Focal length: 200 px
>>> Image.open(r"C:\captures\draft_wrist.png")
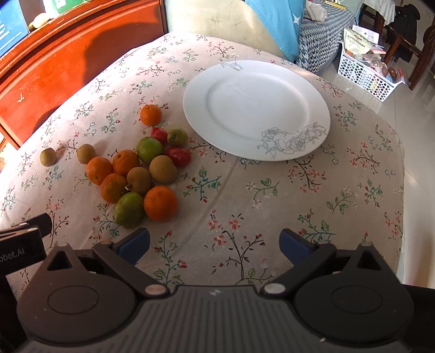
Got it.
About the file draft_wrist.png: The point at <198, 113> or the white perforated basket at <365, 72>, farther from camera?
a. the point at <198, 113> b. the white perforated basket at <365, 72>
b.

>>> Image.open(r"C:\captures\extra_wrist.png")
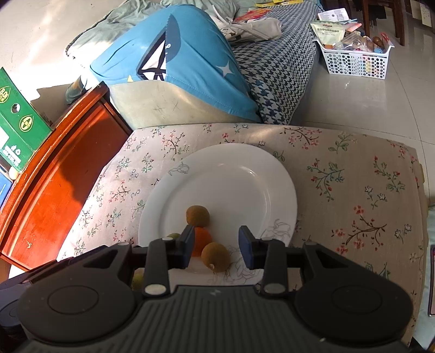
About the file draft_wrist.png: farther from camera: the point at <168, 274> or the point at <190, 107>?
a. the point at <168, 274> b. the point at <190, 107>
b.

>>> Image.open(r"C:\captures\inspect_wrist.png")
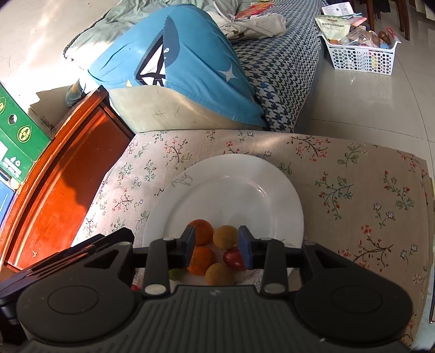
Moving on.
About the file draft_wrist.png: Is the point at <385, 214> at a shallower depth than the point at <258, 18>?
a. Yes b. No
a.

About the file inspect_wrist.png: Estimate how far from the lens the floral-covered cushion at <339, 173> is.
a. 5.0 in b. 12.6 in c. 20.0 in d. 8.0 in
d.

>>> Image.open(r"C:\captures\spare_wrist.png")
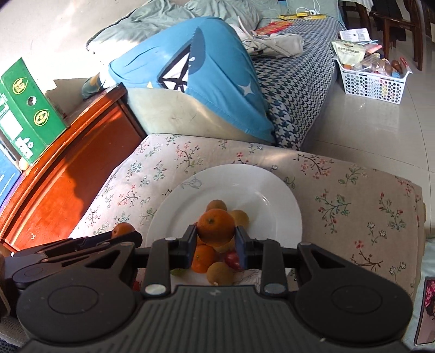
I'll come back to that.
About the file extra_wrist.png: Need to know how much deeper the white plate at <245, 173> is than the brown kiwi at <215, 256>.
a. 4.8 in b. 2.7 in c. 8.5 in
b.

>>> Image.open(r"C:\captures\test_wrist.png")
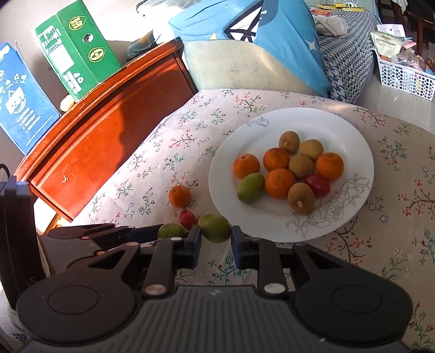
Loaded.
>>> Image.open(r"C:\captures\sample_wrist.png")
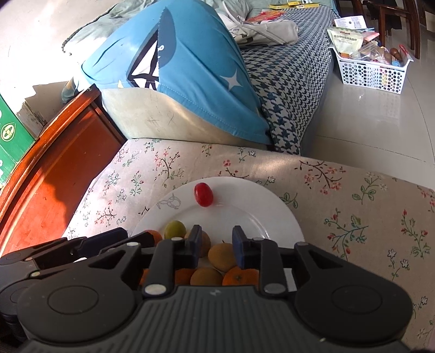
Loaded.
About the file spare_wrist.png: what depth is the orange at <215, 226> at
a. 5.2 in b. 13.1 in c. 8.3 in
a.

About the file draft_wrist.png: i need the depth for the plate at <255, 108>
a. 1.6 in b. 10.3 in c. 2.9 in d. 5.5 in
b.

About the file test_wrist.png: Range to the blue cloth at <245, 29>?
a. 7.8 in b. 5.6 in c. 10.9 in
c.

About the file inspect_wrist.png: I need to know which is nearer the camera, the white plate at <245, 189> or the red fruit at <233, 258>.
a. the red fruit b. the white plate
a.

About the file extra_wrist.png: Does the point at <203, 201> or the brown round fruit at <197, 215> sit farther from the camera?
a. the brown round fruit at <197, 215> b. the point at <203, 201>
b.

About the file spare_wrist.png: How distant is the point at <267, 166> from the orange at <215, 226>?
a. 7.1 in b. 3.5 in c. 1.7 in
a.

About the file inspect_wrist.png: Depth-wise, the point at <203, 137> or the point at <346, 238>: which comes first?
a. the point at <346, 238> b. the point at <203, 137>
a.

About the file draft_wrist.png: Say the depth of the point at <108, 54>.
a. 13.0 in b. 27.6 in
a.

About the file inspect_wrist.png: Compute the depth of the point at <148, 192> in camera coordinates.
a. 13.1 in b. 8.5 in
a.

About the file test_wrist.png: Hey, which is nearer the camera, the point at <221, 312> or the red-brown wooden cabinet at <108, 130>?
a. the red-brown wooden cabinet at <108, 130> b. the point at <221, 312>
b.

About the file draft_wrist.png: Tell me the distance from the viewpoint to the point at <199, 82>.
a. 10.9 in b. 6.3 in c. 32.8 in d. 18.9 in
a.

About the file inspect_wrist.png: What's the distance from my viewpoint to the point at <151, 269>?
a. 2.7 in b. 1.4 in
a.

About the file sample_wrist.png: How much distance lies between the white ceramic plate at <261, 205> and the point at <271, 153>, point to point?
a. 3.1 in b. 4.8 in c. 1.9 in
a.

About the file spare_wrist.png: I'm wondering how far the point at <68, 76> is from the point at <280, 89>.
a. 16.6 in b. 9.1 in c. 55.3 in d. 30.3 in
d.

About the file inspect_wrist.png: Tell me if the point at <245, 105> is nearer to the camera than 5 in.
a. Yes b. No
b.

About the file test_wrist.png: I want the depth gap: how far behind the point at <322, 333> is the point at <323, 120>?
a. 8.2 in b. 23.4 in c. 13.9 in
a.

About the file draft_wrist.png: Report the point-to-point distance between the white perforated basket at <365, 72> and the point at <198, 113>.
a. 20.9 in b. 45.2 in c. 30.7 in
b.

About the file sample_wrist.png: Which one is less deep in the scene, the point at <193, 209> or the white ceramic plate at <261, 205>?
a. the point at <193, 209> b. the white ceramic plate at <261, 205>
b.

